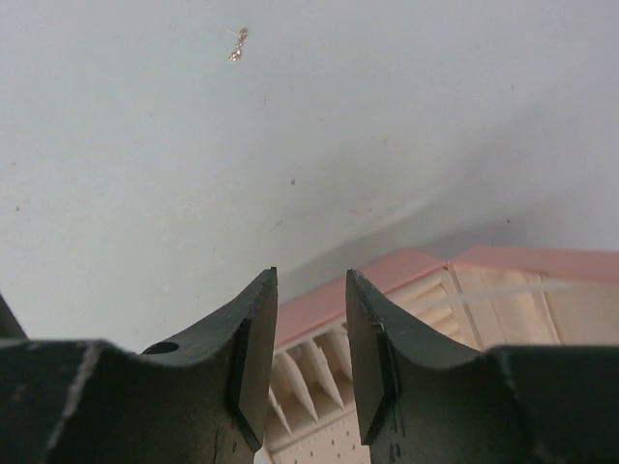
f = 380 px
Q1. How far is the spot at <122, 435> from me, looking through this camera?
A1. Roughly 1.5 inches from the viewpoint.

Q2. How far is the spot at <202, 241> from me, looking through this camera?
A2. Roughly 12.4 inches from the viewpoint.

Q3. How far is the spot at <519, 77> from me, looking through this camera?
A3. Roughly 13.4 inches from the viewpoint.

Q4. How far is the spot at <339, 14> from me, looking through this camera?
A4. Roughly 12.3 inches from the viewpoint.

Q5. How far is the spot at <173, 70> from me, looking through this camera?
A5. Roughly 11.8 inches from the viewpoint.

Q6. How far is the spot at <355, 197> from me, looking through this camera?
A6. Roughly 12.9 inches from the viewpoint.

